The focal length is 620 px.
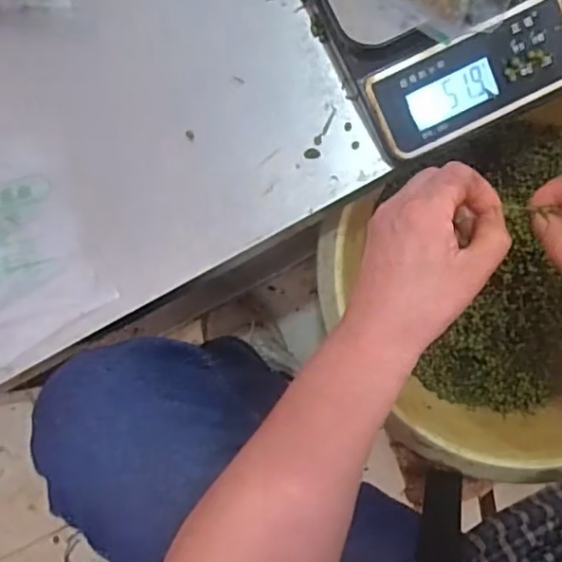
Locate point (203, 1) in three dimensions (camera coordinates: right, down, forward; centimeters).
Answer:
(-5.4, -20.6, 48.6)

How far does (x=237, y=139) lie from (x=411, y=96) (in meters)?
0.129

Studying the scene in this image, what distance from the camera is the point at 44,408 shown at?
0.423m

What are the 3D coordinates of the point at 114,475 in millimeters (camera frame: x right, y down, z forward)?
(-101, 122, 400)

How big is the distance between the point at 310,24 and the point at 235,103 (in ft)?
0.260

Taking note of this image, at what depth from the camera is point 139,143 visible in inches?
18.53

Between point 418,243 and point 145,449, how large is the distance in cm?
21.4

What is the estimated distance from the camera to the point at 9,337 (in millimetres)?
480

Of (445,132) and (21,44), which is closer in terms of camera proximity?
(445,132)

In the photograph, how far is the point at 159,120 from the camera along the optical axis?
471mm

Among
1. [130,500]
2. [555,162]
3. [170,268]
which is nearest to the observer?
[130,500]

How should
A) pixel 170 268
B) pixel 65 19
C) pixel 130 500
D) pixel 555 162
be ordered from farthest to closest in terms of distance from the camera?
pixel 555 162 > pixel 65 19 > pixel 170 268 > pixel 130 500

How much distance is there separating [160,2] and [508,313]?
1.350ft

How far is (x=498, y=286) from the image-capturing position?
600 millimetres

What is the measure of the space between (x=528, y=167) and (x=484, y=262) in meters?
0.302

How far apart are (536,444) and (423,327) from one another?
29.4cm

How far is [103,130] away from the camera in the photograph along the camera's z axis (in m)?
0.479

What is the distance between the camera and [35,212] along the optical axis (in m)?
0.490

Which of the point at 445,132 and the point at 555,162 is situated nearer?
the point at 445,132

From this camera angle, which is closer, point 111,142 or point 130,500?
point 130,500

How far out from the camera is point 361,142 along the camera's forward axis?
17.44 inches

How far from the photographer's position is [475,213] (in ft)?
1.248

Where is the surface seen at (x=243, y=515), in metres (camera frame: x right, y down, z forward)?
(-0.020, 0.133, 0.351)
